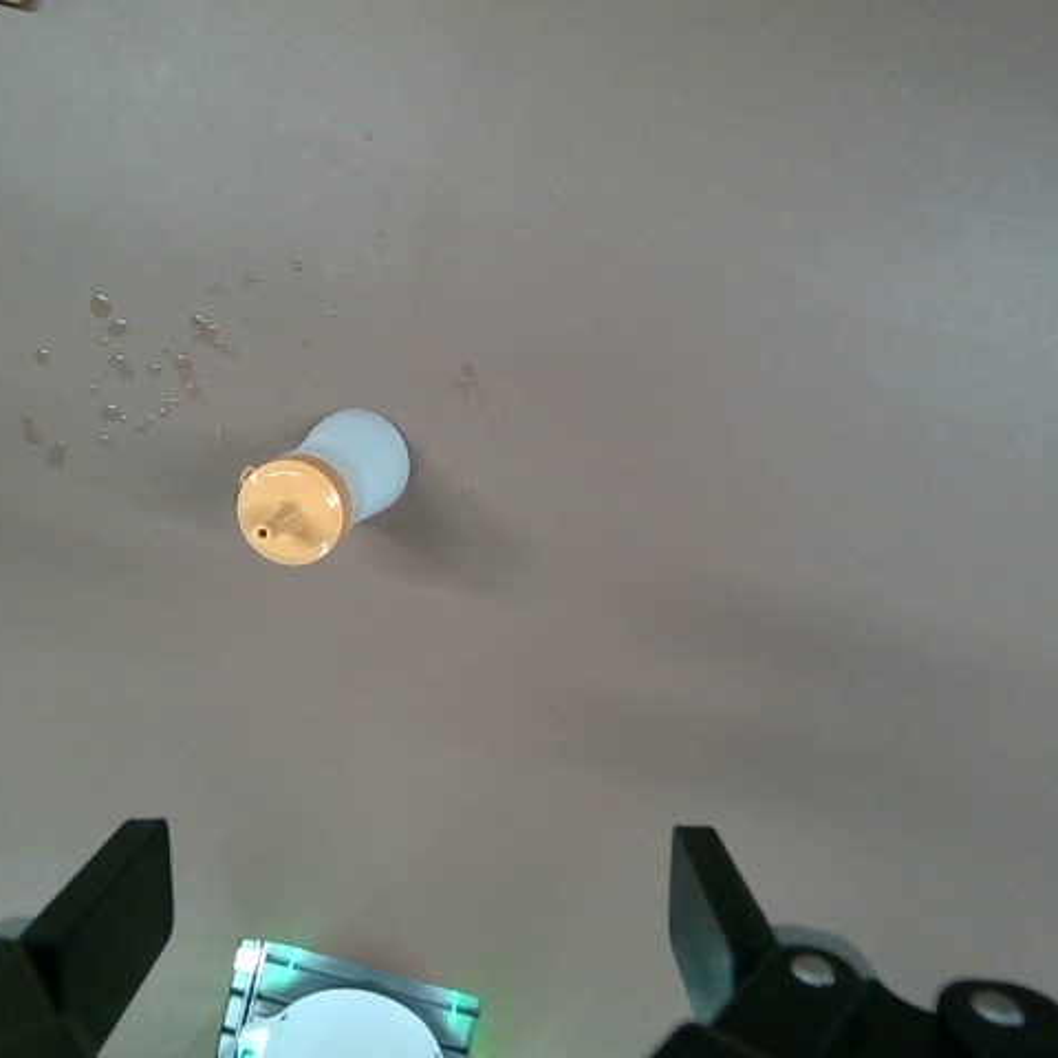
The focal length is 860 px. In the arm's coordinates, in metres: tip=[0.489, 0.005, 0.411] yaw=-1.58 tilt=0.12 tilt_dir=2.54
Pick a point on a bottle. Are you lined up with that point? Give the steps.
Bottle: pixel (320, 490)
Going straight down, the gripper lands at: (503, 487)
Offset right in the image ≈ -0.081 m
Offset up in the image ≈ 0.026 m
Image right, in the arm's axes = (cos(yaw), sin(yaw)) = (cos(-1.58), sin(-1.58)) = (-0.009, -1.000)
Image up, in the arm's axes = (-sin(yaw), cos(yaw)) = (1.000, -0.009)
Move = offset right * image right + offset up * image up = -0.081 * (-0.009, -1.000) + 0.026 * (1.000, -0.009) = (0.027, 0.081) m
Goal = tip + move = (0.489, 0.005) + (0.027, 0.081) = (0.516, 0.086) m
Distance to move = sqrt(0.027^2 + 0.081^2) = 0.085 m
Lined up (within 0.02 m)? 0.085 >= 0.02, so no
